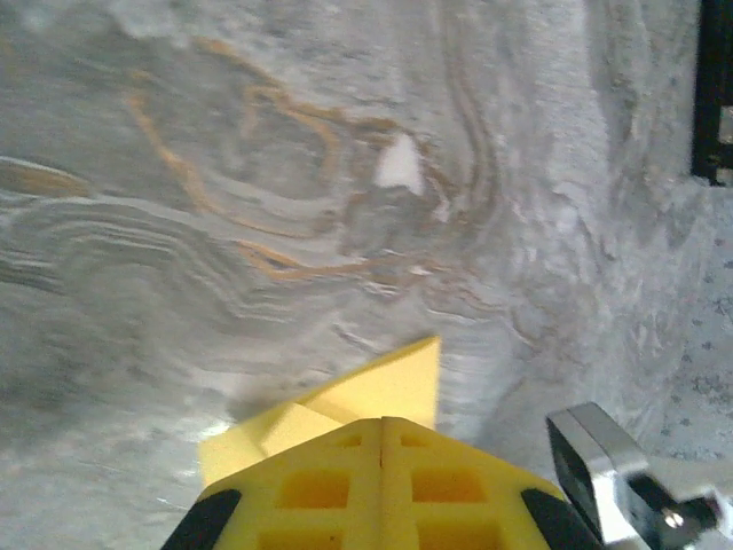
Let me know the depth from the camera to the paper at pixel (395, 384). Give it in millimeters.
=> About 161 millimeters
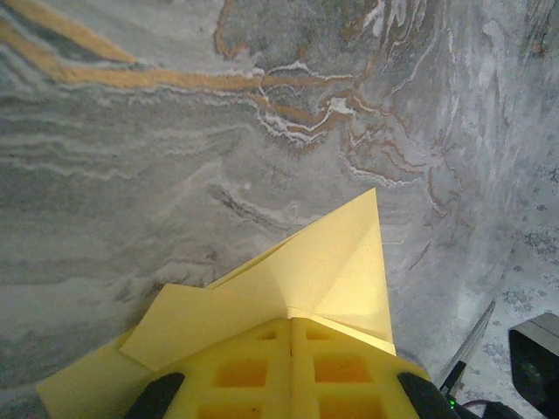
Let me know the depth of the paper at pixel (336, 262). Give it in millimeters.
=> About 102 millimeters
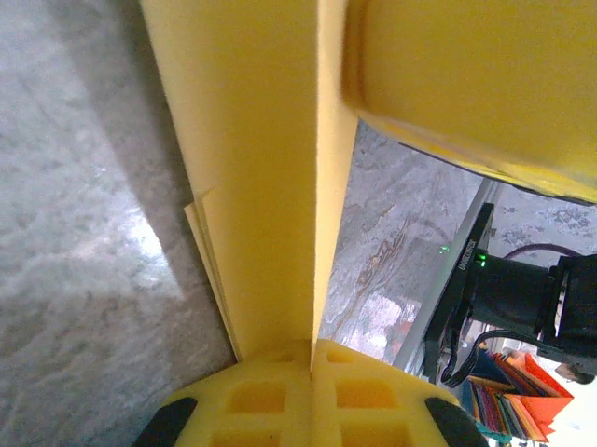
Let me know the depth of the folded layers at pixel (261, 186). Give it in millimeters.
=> About 54 millimeters
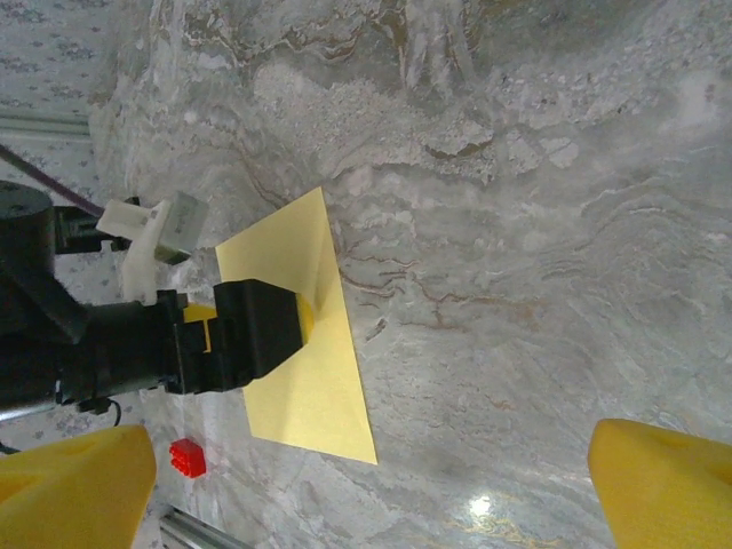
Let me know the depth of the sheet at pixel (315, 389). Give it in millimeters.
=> About 340 millimeters
